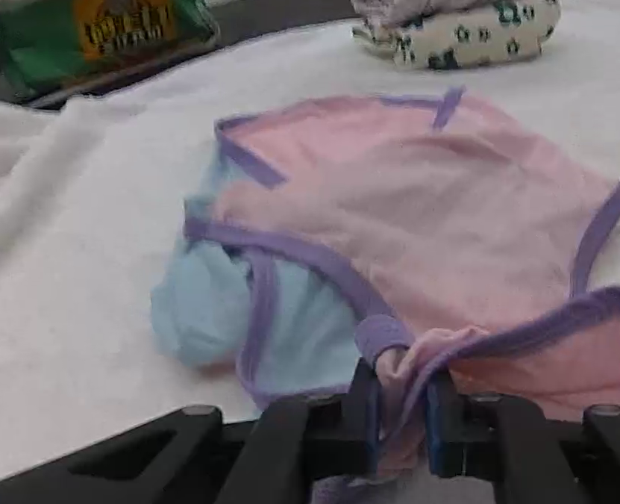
Q1. Point x=317, y=107 and point x=192, y=54: how much farther off is the second one in centimeters? Format: JSON
A1. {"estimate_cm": 23.5}

Q2. Point x=511, y=185 and point x=445, y=35: how much farther off is the second one in centimeters? Format: JSON
A2. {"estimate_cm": 17.2}

Q3. Point x=227, y=398 and point x=151, y=158: how much farther off is the second one in centimeters? Format: JSON
A3. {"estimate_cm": 19.6}

Q4. In this picture, how far from the camera is point x=277, y=139 in centimeters? Format: JSON
A4. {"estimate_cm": 38.8}

